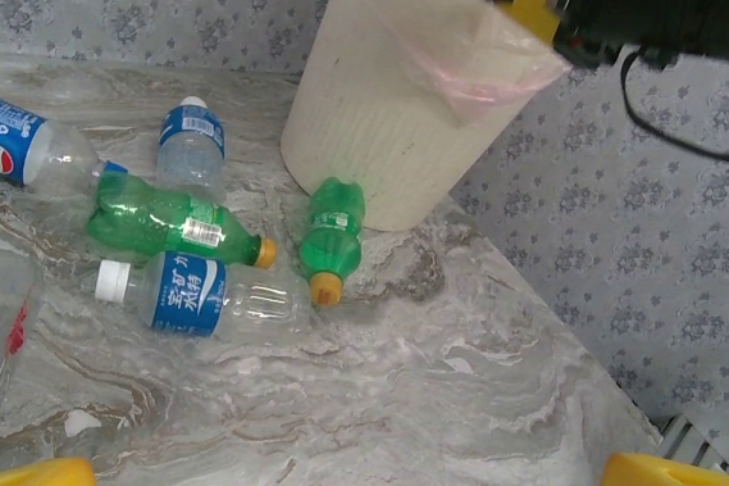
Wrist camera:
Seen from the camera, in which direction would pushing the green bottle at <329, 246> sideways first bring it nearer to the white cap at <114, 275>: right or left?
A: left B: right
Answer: A: left
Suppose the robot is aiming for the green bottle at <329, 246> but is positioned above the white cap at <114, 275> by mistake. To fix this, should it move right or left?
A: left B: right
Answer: B: right
